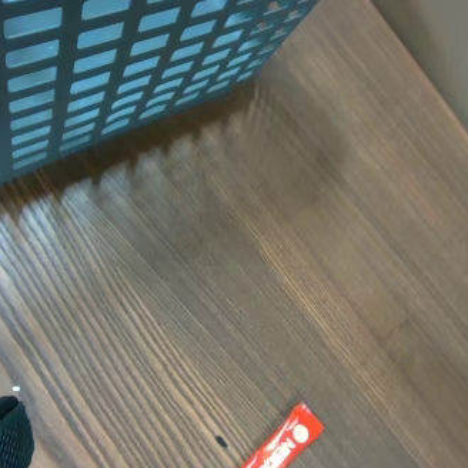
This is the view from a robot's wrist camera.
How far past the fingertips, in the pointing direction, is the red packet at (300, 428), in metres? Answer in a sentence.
Ignoring sideways offset, the red packet at (300, 428) is ahead of the fingertips along the gripper's axis by 0.237 metres.
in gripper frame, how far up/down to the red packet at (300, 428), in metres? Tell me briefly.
Go 0.251 metres down.
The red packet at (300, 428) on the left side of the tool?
Nope
